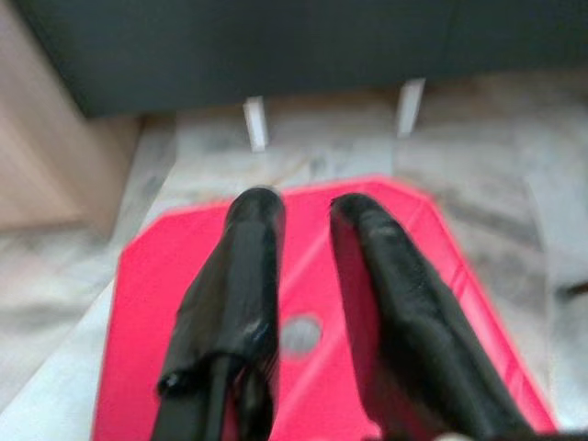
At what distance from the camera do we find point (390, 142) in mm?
1020

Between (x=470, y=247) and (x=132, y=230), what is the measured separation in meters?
0.786

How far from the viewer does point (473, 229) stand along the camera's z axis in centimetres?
83.0

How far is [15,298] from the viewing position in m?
0.814

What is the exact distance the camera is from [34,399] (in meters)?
0.675

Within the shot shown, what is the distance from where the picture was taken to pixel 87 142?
2.737 ft

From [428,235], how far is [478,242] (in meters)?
0.601

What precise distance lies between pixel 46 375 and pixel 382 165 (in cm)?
86.6

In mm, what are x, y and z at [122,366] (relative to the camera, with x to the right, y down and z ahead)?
(-113, 99, 246)

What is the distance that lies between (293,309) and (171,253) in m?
0.113

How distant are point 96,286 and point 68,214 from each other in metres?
0.168

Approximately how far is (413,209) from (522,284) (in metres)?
0.581

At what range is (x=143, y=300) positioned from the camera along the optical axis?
0.272 meters

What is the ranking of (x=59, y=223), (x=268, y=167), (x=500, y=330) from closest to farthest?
(x=500, y=330)
(x=59, y=223)
(x=268, y=167)

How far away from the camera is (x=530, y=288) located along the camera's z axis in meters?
0.737

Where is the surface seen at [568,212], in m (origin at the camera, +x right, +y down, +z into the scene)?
(0.629, -0.012, 0.838)

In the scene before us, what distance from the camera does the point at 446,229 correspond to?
0.981ft

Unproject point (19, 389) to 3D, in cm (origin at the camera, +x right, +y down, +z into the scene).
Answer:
(-50.6, 31.8, 68.9)

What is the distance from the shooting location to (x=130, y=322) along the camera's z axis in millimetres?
263

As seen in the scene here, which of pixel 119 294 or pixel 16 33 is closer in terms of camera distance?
pixel 119 294

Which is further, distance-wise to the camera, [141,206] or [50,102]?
[141,206]

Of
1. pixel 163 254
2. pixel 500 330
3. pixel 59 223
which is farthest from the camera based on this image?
pixel 59 223

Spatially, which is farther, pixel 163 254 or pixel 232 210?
pixel 163 254
